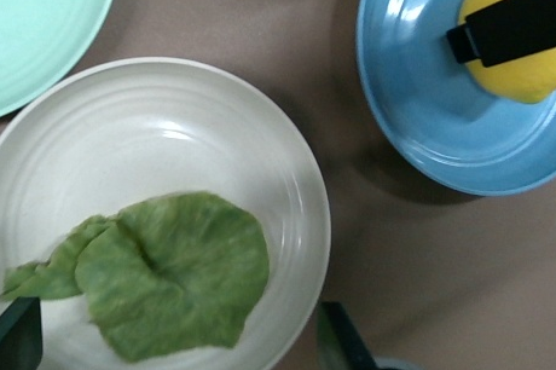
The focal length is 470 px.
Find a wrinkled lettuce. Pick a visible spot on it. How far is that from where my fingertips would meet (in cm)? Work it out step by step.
Where the fingertips would meet: at (179, 323), depth ≈ 16.4 cm
Wrinkled lettuce: at (163, 275), depth ≈ 26.1 cm
Forward = object depth - fingertip depth = 26.1 - 16.4 = 9.7 cm
Right of the fingertips ≈ -1.5 cm
Down from the fingertips ≈ 0.9 cm
Distance = sqrt(forward^2 + right^2 + down^2) = sqrt(9.7^2 + (-1.5)^2 + 0.9^2) = 9.9 cm
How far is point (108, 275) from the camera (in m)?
0.246
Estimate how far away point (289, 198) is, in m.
0.280
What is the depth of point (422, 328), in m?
0.316
